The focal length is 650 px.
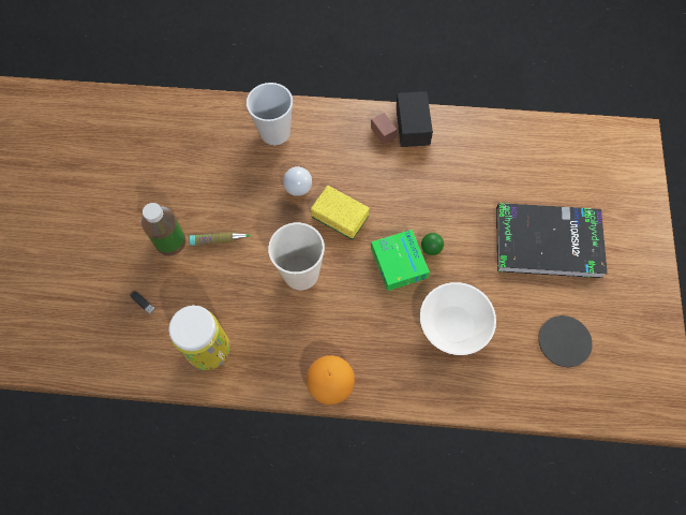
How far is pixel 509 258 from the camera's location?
3.669 feet

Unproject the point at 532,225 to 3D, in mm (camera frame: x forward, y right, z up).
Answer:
(1142, 333, 56)

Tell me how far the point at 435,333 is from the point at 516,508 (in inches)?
37.28

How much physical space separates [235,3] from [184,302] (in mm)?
1734

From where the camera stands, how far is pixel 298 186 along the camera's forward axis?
1.152 metres

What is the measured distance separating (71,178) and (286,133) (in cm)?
41.1

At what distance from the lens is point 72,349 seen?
108.4cm

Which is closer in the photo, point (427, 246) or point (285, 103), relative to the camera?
point (427, 246)

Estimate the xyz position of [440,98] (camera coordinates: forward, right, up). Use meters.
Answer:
(2.308, 0.345, 0.566)

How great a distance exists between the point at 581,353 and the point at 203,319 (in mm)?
614

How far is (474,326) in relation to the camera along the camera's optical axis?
1.088 m

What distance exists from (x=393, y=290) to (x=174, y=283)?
382mm

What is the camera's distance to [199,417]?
187.9 centimetres

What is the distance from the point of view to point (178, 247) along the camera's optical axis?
1137mm

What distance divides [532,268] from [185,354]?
590mm

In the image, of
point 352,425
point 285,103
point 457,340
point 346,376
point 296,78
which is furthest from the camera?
point 296,78

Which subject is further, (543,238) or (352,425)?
(352,425)

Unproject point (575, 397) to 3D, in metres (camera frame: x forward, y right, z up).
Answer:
(1.045, 0.374, -0.225)

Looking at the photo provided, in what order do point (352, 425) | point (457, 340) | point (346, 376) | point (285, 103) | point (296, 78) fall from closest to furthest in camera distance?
1. point (346, 376)
2. point (457, 340)
3. point (285, 103)
4. point (352, 425)
5. point (296, 78)

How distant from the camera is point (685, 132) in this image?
2243 millimetres

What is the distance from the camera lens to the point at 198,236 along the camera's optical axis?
1.144 metres

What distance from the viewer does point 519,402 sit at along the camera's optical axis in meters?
1.043

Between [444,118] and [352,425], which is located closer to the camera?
[444,118]
